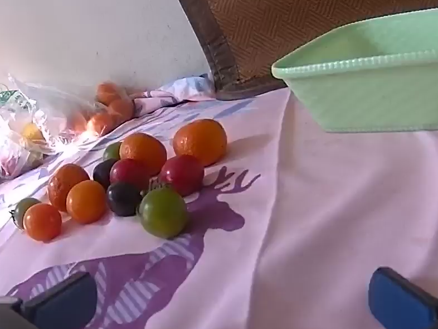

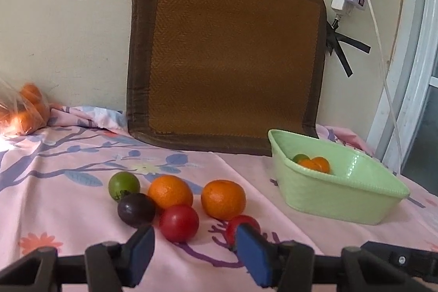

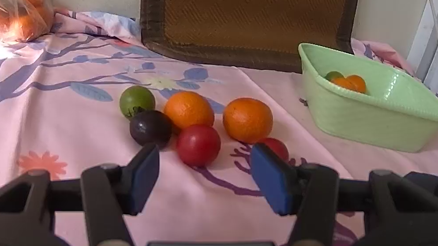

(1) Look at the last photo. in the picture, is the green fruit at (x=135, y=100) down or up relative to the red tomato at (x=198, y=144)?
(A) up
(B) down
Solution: (A) up
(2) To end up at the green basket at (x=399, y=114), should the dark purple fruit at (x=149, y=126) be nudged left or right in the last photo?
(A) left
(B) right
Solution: (B) right
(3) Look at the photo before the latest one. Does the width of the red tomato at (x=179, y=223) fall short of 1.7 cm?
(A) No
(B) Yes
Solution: (A) No
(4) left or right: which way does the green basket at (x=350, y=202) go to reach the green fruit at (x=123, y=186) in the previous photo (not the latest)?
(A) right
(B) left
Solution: (B) left
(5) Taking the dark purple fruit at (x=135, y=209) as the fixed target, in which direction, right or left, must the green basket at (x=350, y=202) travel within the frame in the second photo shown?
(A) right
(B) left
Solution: (B) left
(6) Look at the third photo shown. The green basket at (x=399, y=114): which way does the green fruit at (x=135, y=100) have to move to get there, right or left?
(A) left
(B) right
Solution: (B) right
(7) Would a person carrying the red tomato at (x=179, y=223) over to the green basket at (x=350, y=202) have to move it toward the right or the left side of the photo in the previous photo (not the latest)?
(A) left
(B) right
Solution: (B) right
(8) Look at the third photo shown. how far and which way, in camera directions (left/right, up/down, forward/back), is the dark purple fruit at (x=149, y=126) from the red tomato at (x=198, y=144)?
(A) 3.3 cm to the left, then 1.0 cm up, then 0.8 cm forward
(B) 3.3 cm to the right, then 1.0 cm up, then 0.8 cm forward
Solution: (A) 3.3 cm to the left, then 1.0 cm up, then 0.8 cm forward
